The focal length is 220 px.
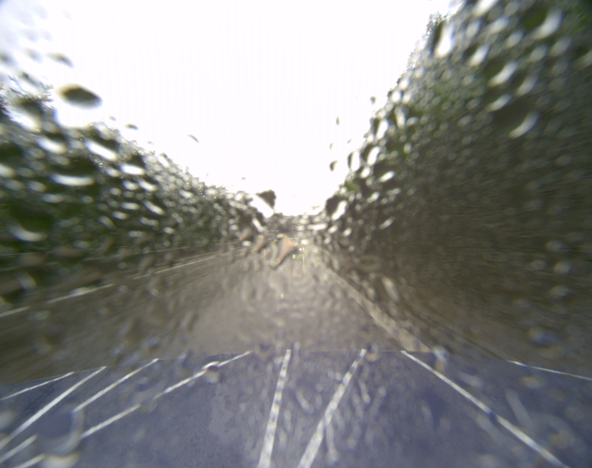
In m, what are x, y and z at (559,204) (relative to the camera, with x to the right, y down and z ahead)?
(3.52, -0.39, 3.11)

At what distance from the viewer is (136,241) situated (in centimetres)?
2310

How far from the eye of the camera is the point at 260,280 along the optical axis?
27.8 feet

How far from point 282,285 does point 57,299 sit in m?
6.78

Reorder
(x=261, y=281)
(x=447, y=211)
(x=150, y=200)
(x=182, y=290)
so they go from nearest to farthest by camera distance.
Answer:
(x=447, y=211) → (x=182, y=290) → (x=261, y=281) → (x=150, y=200)

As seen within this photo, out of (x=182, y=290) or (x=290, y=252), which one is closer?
(x=182, y=290)

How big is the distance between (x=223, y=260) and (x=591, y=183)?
16.0 metres

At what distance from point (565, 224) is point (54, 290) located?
1209 centimetres

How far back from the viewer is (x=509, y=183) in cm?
383

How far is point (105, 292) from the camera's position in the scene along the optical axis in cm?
704

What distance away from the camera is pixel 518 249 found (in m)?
3.39

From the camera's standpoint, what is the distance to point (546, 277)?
2.98m

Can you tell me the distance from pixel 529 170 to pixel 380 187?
671 centimetres

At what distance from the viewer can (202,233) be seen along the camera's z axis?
121 ft

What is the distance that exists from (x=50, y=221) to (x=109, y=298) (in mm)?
11706

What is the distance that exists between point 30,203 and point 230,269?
14.4m

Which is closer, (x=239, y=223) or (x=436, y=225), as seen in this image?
(x=436, y=225)

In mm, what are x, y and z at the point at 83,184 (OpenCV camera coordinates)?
(-18567, -4318, 18909)

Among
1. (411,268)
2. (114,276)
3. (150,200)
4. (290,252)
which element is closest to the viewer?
(411,268)

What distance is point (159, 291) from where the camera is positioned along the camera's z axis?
710cm

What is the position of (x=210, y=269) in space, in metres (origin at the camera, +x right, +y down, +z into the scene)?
(-4.44, 1.87, 11.36)

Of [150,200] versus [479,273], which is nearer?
[479,273]

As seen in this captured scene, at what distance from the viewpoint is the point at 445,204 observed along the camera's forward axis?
5.36m
